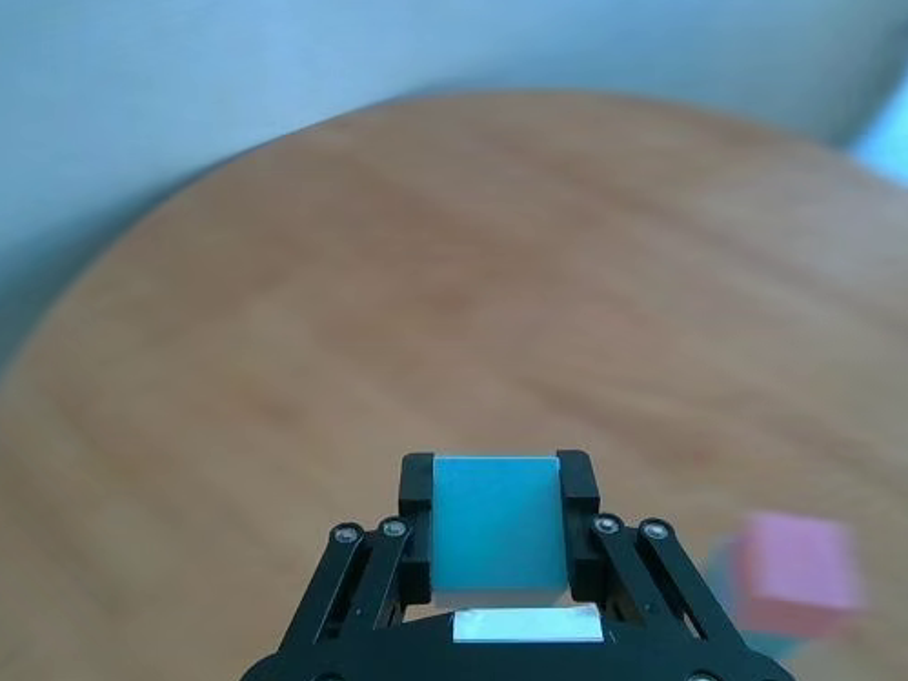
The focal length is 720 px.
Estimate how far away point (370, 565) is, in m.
0.134
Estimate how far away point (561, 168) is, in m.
0.484
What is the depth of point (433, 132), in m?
0.511
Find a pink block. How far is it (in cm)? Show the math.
Location: (797, 579)
Edge pixels: (798, 518), (798, 636)
Span in pixels = 636 − 518 = 118 px
Physical span ≈ 3.8 cm
Distance = focal length × physical span / span in pixels = 720 × 3.8 / 118 = 23.2 cm
